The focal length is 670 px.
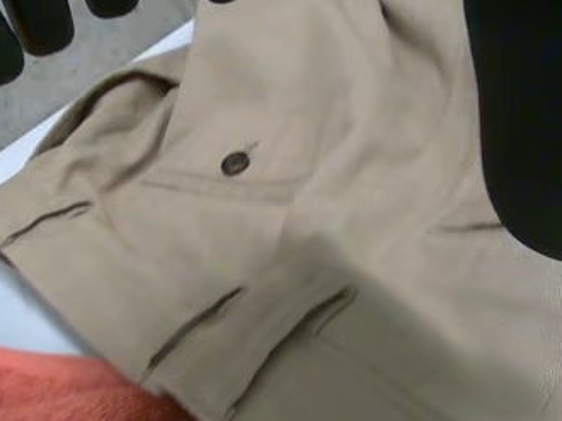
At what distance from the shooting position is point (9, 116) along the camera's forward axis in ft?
1.97

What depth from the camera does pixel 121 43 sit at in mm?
630

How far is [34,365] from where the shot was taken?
0.934 feet

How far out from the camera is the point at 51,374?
276 millimetres

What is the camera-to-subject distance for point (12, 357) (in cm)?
29.3

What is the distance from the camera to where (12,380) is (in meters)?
0.28

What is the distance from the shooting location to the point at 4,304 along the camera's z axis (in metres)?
0.38

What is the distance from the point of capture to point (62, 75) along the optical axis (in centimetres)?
61.2
